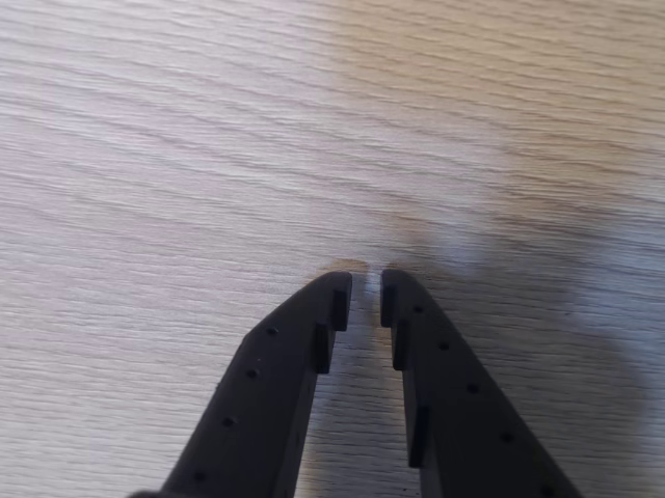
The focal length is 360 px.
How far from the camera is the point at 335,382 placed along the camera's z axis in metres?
0.124

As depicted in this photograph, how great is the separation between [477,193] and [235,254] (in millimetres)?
77

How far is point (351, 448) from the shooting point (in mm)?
128

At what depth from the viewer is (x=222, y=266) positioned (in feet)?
0.377

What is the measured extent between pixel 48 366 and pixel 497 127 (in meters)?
0.163

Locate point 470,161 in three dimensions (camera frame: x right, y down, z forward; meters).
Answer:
(0.042, -0.028, 0.108)

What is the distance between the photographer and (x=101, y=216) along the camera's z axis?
11.1 centimetres

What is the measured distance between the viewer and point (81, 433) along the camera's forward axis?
4.93 inches

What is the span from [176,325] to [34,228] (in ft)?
0.171

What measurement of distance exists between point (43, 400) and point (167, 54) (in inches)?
4.77

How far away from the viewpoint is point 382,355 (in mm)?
122

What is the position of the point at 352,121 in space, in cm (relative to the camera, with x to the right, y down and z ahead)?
(0.7, -3.9, 10.6)

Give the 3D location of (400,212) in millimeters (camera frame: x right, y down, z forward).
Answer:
(22, -13, 111)

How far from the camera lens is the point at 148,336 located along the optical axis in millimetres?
119

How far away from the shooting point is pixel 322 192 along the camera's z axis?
110 mm

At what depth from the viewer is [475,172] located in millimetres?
109

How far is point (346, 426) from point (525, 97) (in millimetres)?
120

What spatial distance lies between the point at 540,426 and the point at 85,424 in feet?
0.518
